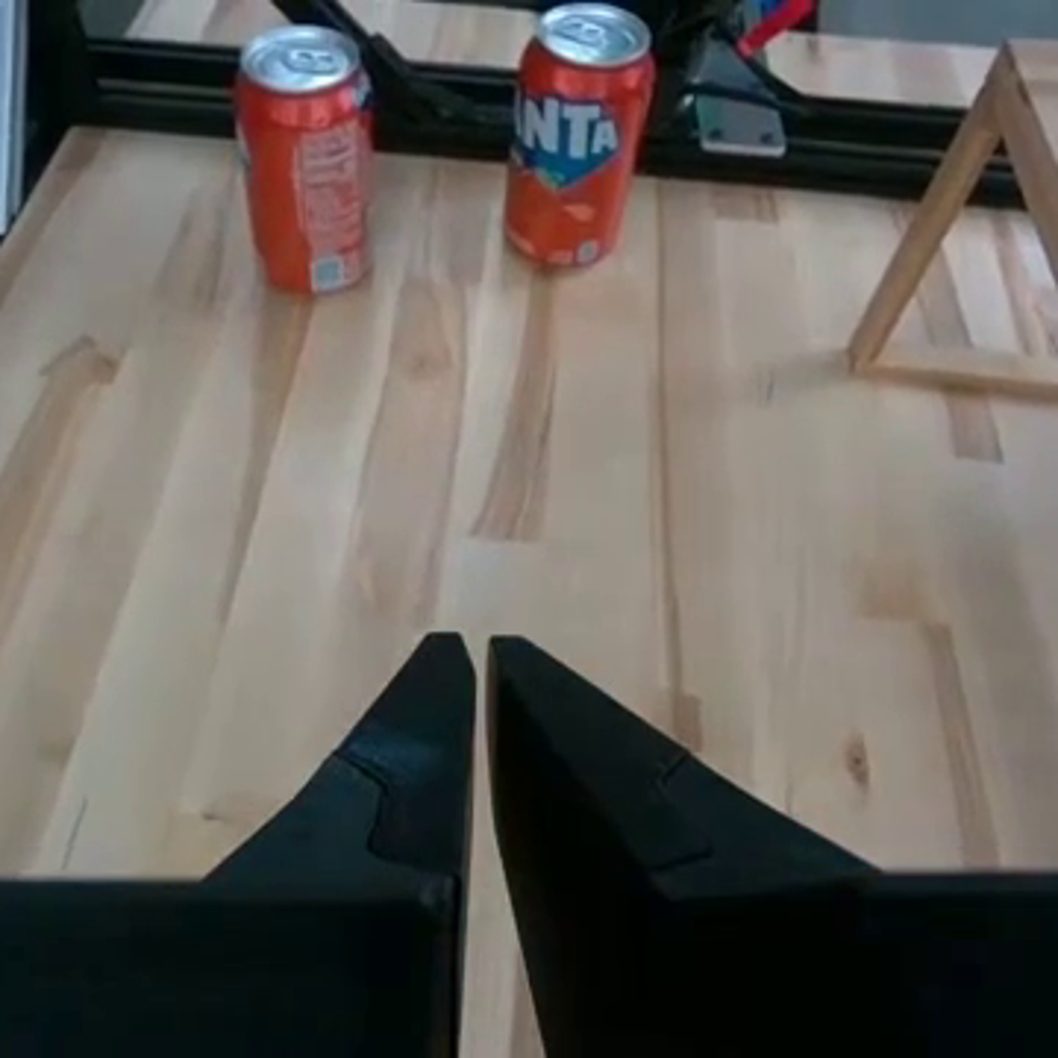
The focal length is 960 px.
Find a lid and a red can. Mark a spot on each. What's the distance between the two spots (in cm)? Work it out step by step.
Lid: at (304, 57), depth ~ 43.7 cm
Red can: at (583, 77), depth ~ 44.0 cm
Offset in the image plane ~ 12.9 cm
Depth offset = 44.0 - 43.7 = 0.3 cm
Straight-line distance = sqrt(offset in the image plane**2 + depth offset**2) = sqrt(12.9**2 + 0.3**2) = 12.9 cm
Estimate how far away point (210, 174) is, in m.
0.58
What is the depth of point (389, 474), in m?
0.45
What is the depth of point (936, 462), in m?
0.46
